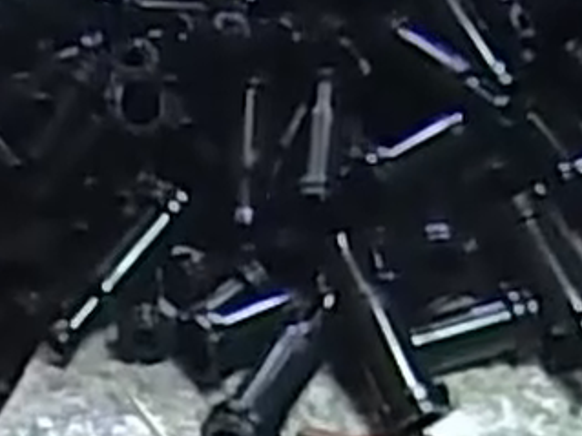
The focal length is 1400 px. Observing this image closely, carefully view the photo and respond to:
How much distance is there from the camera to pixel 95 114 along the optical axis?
0.486 m

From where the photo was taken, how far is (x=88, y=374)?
18.19 inches

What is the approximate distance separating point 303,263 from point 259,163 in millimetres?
42

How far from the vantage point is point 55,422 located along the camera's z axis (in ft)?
1.458

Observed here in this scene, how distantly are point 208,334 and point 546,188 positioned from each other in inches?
5.39

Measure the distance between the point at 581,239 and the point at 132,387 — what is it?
162 mm

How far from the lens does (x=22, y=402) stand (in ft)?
1.480

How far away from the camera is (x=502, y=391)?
47.4cm

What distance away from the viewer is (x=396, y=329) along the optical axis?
45.1 centimetres

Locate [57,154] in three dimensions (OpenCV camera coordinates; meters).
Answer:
(-0.081, -0.022, 0.482)

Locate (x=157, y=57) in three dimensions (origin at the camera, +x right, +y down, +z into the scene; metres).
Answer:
(-0.050, -0.060, 0.522)

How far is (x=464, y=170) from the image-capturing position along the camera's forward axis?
49.1 cm

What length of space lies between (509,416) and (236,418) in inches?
3.82

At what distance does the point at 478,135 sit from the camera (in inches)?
19.31

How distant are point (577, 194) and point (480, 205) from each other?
0.112 ft

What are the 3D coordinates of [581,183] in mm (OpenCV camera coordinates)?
(100, -12, 492)

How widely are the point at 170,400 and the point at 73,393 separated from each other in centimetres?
3.2

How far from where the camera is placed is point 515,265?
1.570ft
